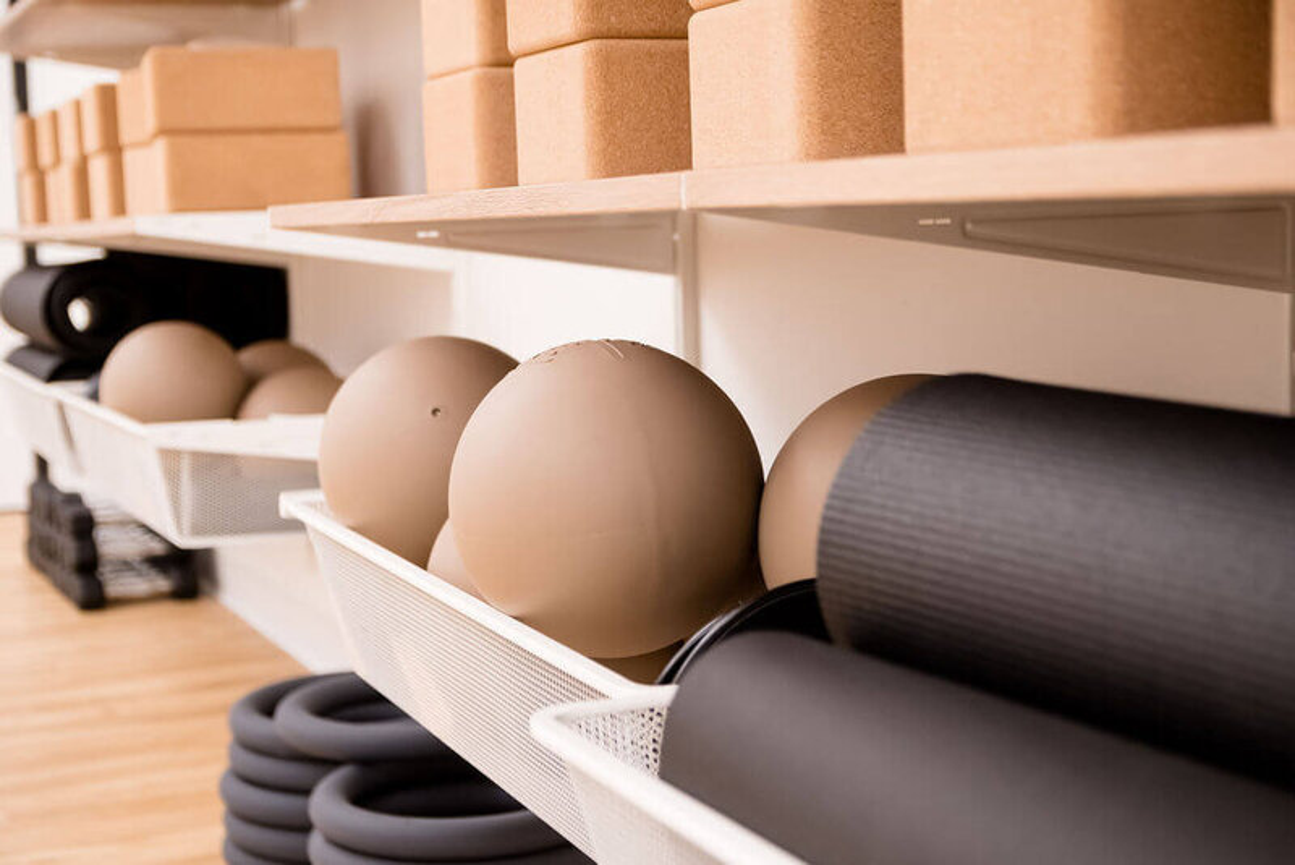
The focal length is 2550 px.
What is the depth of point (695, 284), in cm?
222.1
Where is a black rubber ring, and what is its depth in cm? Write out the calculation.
Position in the image: (352, 736)
Endpoints: (279, 707), (457, 757)
Apparent size = √((457 - 279)² + (757 - 707)²) = 185 px
Real size ≈ 16.7 cm
Depth = focal length × real size / apparent size = 2550 × 16.7 / 185 = 230.2 cm
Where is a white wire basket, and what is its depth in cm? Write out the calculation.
Position in the image: (460, 664)
Endpoints: (282, 502), (593, 846)
Apparent size = √((593 - 282)² + (846 - 502)²) = 464 px
Real size ≈ 34.2 cm
Depth = focal length × real size / apparent size = 2550 × 34.2 / 464 = 188.0 cm
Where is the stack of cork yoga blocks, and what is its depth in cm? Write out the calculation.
Position in the image: (232, 128)
Endpoints: (120, 133), (340, 123)
Apparent size = √((340 - 120)² + (133 - 123)²) = 220 px
Real size ≈ 24.9 cm
Depth = focal length × real size / apparent size = 2550 × 24.9 / 220 = 288.6 cm
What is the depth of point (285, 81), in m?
2.89
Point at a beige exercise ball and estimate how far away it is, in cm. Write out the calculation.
Position in the image: (609, 499)
Endpoints: (496, 389), (719, 609)
Apparent size = √((719 - 496)² + (609 - 389)²) = 313 px
Real size ≈ 22.1 cm
Depth = focal length × real size / apparent size = 2550 × 22.1 / 313 = 180.0 cm
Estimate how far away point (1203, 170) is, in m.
1.29
